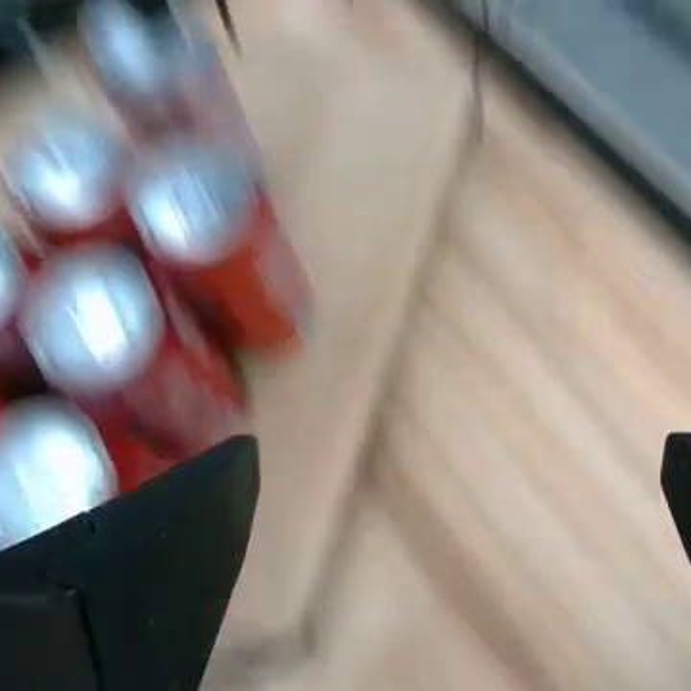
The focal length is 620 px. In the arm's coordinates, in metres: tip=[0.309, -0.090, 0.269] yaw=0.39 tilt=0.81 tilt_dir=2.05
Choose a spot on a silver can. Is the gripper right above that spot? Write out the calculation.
Silver can: pixel (41, 476)
Spot straight below the gripper: (470, 588)
Offset right in the image ≈ -0.157 m
Offset up in the image ≈ 0.024 m
Image right, in the arm's axes = (cos(yaw), sin(yaw)) = (cos(0.39), sin(0.39)) = (0.925, 0.380)
Image up, in the arm's axes = (-sin(yaw), cos(yaw)) = (-0.380, 0.925)
Move = offset right × image right + offset up × image up = -0.157 × (0.925, 0.380) + 0.024 × (-0.380, 0.925) = (-0.154, -0.037) m
New position = tip + move = (0.309, -0.090) + (-0.154, -0.037) = (0.155, -0.127) m
Distance to move = √((-0.154)² + (-0.037)²) = 0.158 m
Lined up (within 0.02 m)? 0.158 ≥ 0.02, so no
